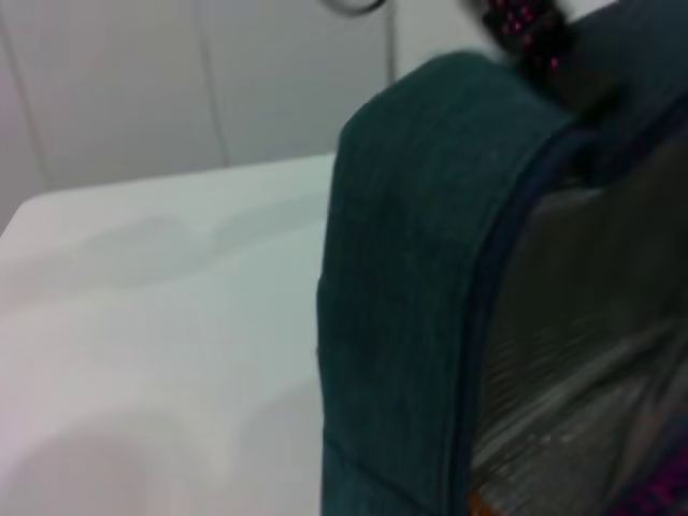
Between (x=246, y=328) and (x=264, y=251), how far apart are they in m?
0.104

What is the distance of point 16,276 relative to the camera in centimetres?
50.4

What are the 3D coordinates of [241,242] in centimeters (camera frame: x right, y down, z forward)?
(-8.8, -1.4, 52.3)

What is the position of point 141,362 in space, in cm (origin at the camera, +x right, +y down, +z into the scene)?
(-12.7, 6.2, 39.6)

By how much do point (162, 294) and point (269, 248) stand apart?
90 millimetres

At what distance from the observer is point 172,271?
49.2 cm

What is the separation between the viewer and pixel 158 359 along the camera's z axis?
39.7cm

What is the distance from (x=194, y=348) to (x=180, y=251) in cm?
13.4

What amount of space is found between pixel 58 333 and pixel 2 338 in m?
0.037

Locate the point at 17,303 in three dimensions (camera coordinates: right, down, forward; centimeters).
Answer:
(-23.7, 3.1, 46.8)

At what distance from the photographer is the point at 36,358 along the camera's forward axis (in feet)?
1.342

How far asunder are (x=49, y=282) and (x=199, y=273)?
0.113m

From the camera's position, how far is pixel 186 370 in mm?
386

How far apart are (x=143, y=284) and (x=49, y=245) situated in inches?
4.76

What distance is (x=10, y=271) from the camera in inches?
20.14

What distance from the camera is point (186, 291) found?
466mm

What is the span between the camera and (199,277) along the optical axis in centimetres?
48.1

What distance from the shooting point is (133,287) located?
18.72 inches
